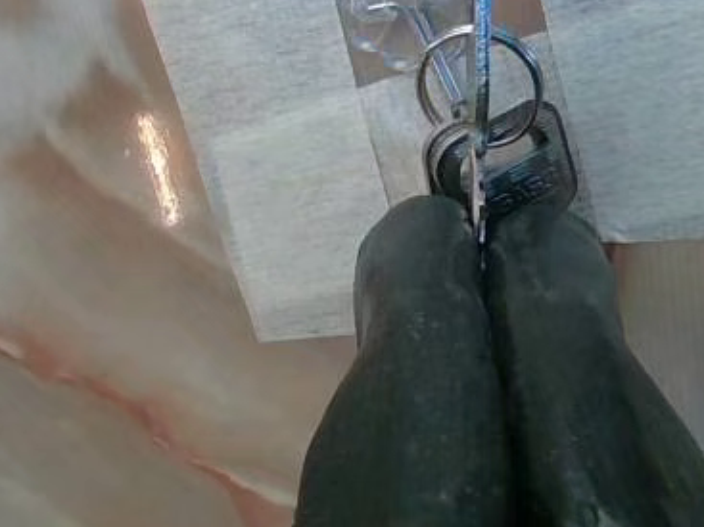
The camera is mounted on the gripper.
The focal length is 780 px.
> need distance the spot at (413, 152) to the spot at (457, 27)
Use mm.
22 millimeters
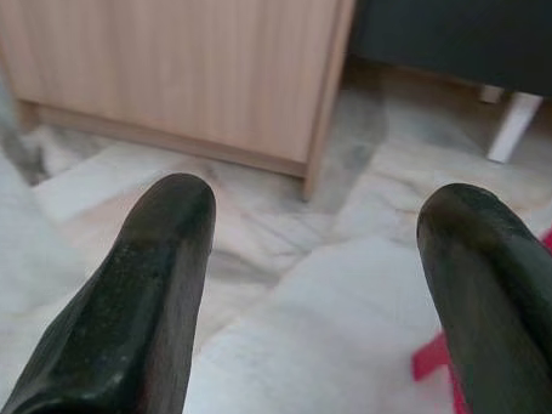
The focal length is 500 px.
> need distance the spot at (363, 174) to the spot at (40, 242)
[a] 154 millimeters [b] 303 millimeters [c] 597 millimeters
c
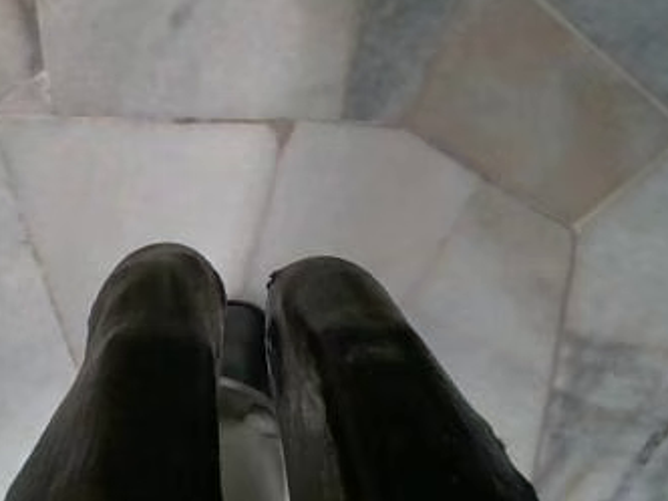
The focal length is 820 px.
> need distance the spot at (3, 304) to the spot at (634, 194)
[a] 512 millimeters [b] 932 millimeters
a
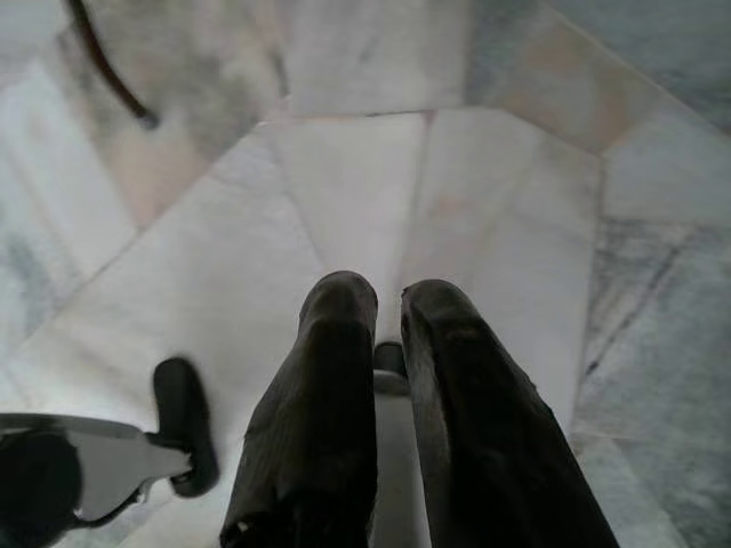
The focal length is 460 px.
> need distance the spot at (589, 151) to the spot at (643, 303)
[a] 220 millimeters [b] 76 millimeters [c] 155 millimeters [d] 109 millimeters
a
